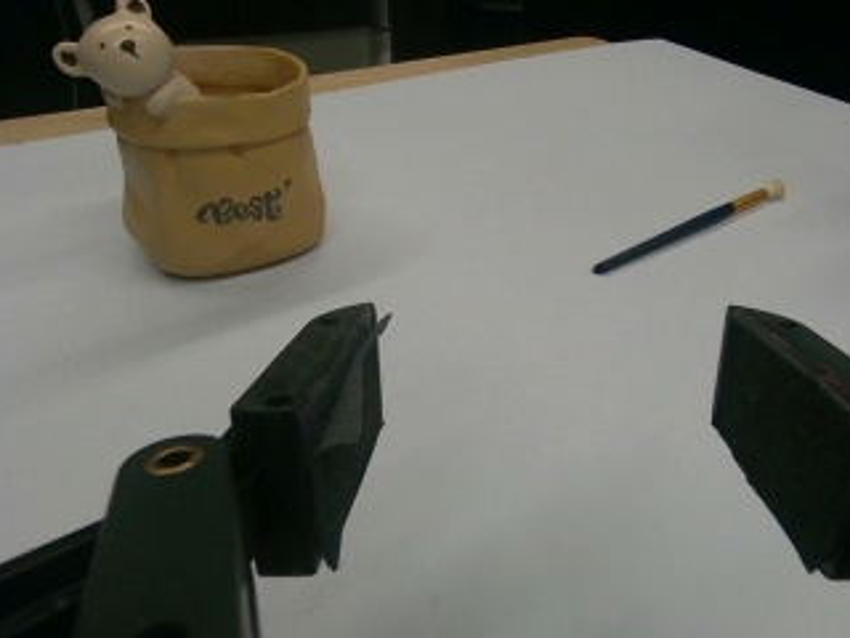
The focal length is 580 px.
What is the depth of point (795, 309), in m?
0.274
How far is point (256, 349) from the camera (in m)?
0.222
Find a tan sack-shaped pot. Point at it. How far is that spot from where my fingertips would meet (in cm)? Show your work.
Where the fingertips would meet: pixel (543, 357), depth ≈ 11.4 cm
Tan sack-shaped pot: pixel (221, 192), depth ≈ 22.8 cm
Ahead = object depth − fingertip depth = 22.8 − 11.4 = 11.4 cm
Right of the fingertips ≈ -11.8 cm
Down from the fingertips ≈ -5.8 cm
Straight-line distance = √(ahead² + right² + down²) = √(11.4² + (-11.8)² + (-5.8)²) = 17.4 cm
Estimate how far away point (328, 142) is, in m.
0.372
